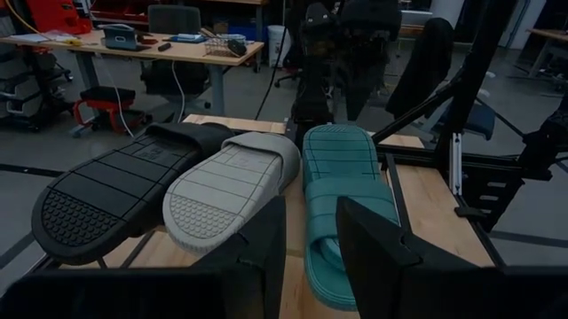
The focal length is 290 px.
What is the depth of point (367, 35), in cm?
30.8
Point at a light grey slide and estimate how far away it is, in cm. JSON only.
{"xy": [219, 193], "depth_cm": 31.0}
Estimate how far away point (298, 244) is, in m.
0.332
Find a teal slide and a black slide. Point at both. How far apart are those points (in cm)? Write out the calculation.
Teal slide: pixel (342, 174), depth ~ 35.5 cm
Black slide: pixel (98, 207), depth ~ 27.8 cm
Offset across the image ~ 25.4 cm
Depth offset = 35.5 - 27.8 = 7.7 cm
Straight-line distance = sqrt(offset across the image**2 + depth offset**2) = sqrt(25.4**2 + 7.7**2) = 26.5 cm
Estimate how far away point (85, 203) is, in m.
0.281
